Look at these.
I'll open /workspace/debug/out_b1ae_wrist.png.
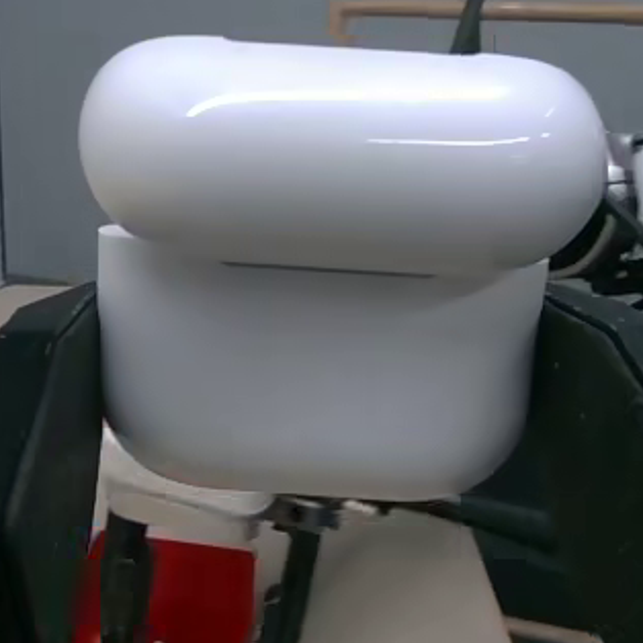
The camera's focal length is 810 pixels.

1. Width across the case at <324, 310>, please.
Around 4.8 centimeters.
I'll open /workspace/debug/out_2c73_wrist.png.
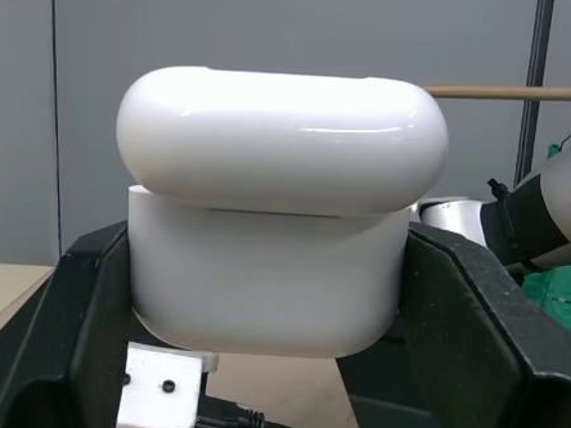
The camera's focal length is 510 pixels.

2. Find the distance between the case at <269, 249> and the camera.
Around 8.6 centimeters.
